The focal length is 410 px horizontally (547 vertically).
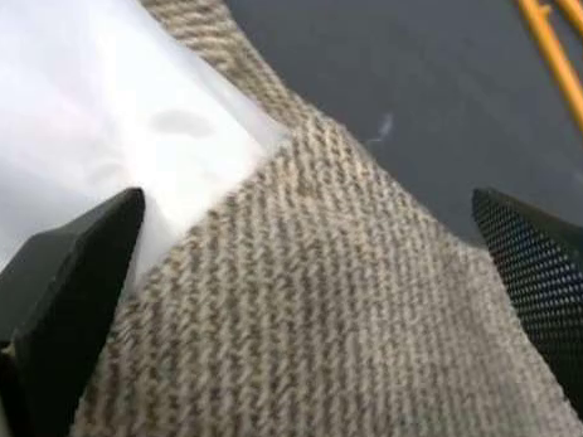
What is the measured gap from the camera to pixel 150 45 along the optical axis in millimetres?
147

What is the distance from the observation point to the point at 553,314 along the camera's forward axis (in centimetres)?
9.7

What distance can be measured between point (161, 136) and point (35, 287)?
68 millimetres

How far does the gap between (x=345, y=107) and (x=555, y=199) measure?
149 millimetres

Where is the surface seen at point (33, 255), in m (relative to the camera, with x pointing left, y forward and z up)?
(0.058, 0.088, -0.006)

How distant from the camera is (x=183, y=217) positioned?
0.436ft

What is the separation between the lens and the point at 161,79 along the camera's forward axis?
0.474 feet

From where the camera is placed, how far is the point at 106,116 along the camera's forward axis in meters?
0.14

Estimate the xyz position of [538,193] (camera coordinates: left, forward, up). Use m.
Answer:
(-0.154, 0.261, 0.012)

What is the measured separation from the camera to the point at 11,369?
68 millimetres

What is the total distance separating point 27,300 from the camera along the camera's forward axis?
0.08 m

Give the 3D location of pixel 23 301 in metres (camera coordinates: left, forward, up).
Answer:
(0.052, 0.076, -0.012)

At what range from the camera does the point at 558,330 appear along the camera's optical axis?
3.76 inches

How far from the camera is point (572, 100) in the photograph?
306 millimetres
